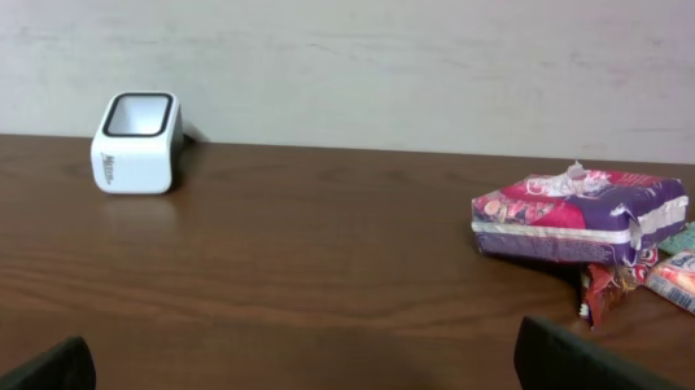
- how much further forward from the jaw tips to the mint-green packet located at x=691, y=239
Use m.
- 0.250 m or so.
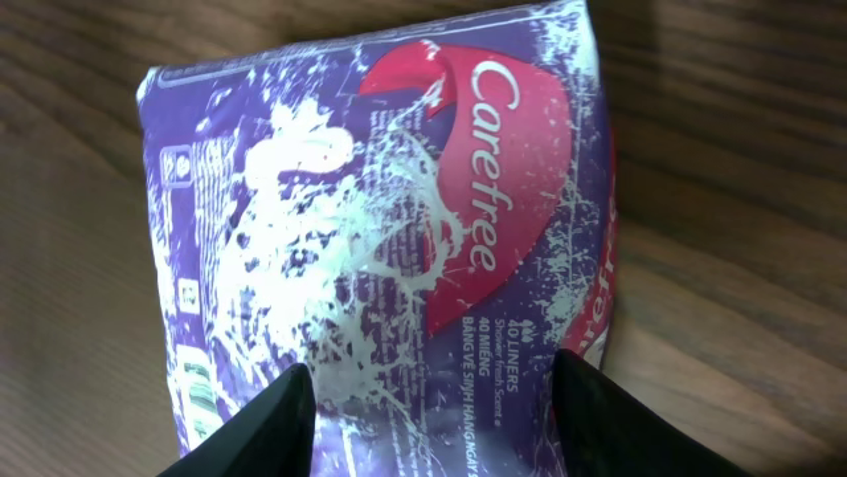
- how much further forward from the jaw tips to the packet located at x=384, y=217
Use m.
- 0.007 m or so.
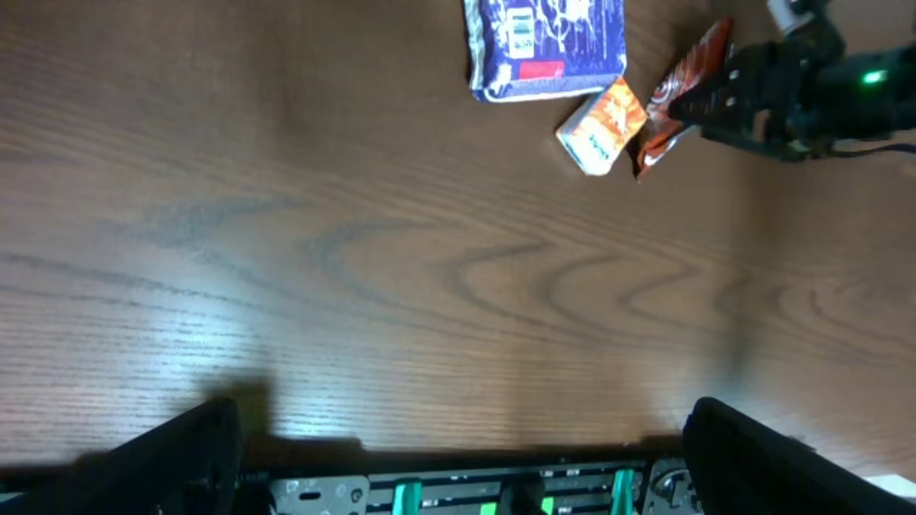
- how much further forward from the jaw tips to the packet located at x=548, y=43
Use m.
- 0.312 m or so.
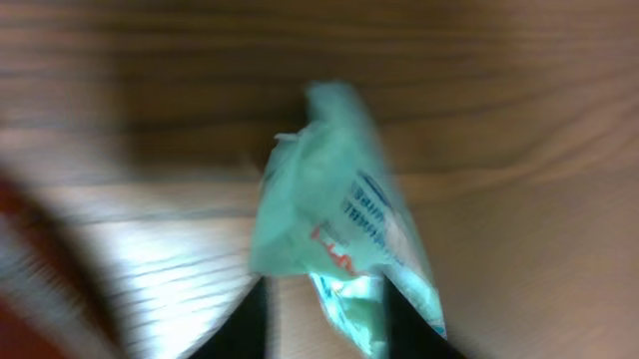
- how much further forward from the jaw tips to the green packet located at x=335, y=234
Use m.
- 0.020 m or so.
